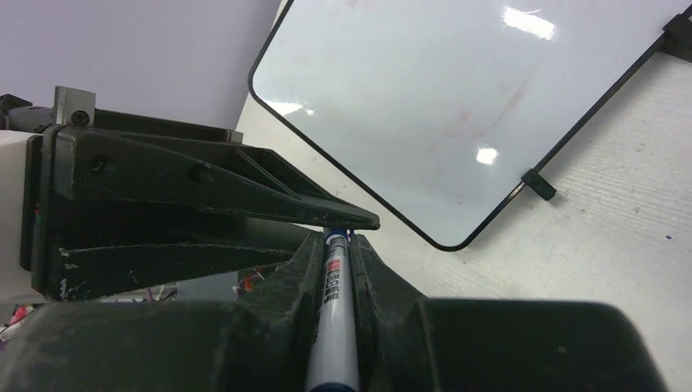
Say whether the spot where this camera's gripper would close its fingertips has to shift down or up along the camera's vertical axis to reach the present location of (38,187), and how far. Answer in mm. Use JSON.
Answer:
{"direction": "up", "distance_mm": 21}

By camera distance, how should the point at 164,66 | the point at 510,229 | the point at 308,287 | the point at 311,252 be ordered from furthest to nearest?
the point at 164,66
the point at 510,229
the point at 311,252
the point at 308,287

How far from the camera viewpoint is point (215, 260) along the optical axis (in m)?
0.147

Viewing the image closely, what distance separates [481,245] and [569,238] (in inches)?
3.21

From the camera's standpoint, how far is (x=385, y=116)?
35.5 centimetres

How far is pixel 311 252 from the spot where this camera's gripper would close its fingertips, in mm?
36

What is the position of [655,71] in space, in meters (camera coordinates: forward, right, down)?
(0.297, 0.265, -0.105)

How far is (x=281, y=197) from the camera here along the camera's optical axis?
15.0 centimetres

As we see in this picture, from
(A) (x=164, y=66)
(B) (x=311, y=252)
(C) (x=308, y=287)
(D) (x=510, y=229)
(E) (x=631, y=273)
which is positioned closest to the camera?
(C) (x=308, y=287)

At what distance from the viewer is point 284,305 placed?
7.4cm

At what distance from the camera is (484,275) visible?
14.48 inches

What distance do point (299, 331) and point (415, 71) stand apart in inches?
12.57

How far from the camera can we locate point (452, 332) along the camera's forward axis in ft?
0.103

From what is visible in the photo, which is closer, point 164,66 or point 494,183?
point 494,183

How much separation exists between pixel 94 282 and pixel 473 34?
33.1 centimetres

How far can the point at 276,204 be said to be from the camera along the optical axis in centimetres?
14.9

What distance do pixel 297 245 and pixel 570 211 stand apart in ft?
0.922

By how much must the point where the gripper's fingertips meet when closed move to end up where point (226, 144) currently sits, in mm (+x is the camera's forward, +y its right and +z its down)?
(23, -54, -43)

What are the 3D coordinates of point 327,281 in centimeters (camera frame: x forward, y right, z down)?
(10.5, -0.5, 2.5)

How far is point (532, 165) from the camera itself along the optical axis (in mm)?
322

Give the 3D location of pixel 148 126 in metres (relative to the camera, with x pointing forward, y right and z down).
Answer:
(0.159, -0.088, -0.031)

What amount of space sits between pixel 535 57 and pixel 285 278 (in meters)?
0.314

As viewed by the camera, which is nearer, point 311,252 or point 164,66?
point 311,252

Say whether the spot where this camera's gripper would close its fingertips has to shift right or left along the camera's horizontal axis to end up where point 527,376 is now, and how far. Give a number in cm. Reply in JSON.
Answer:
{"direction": "right", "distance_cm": 1.8}

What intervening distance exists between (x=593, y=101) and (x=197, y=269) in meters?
0.331

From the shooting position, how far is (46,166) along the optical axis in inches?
4.53

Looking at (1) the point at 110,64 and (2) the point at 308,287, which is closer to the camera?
(2) the point at 308,287
